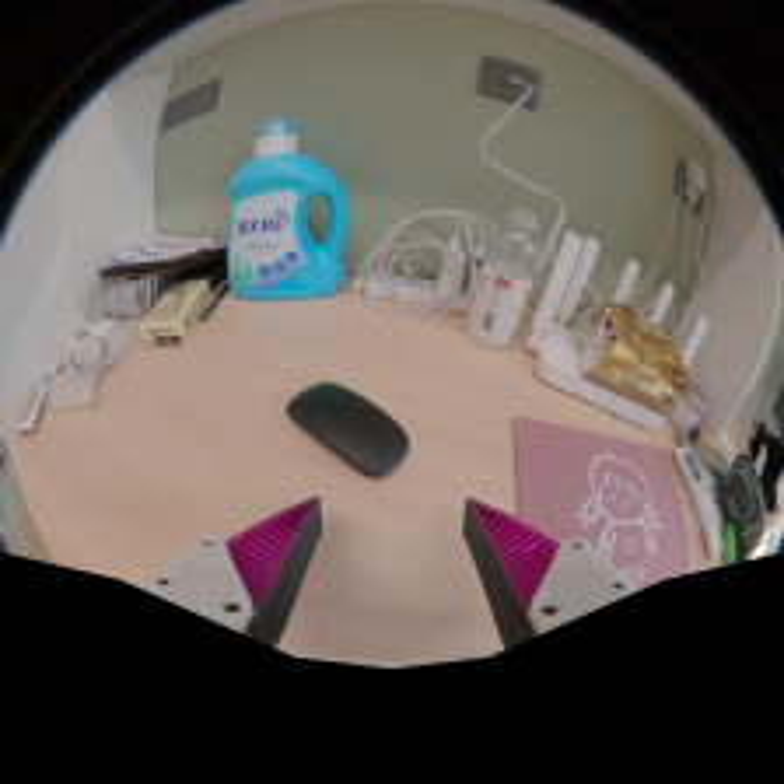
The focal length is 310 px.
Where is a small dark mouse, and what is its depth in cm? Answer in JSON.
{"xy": [337, 418], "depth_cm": 25.4}
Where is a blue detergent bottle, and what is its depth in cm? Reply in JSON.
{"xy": [274, 250], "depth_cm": 36.5}
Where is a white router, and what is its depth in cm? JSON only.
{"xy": [551, 337], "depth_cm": 37.4}
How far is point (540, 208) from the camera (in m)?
0.364
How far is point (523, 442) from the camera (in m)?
0.279
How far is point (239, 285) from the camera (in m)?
0.394
